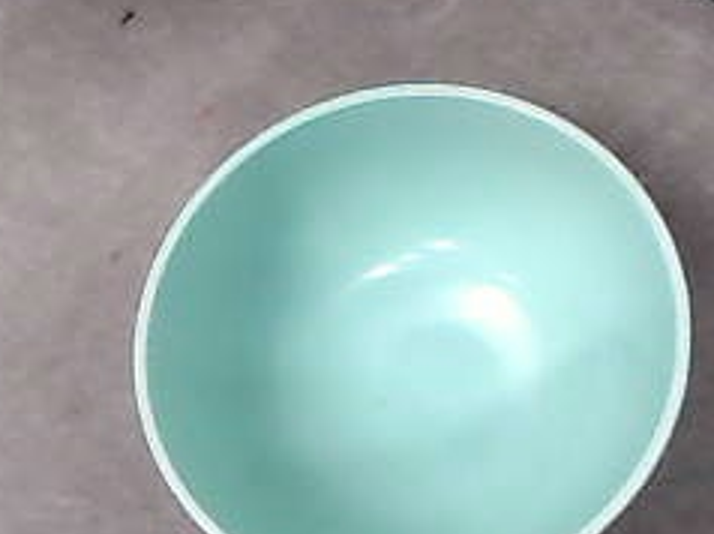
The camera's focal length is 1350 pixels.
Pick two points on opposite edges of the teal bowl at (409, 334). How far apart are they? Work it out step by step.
Real size ≈ 11.8 cm
Edge pixels: (136, 346), (688, 346)
Apparent size = 688 - 136 = 552 px
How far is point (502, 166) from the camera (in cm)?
32.1
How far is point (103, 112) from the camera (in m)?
0.399
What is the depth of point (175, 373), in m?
0.318
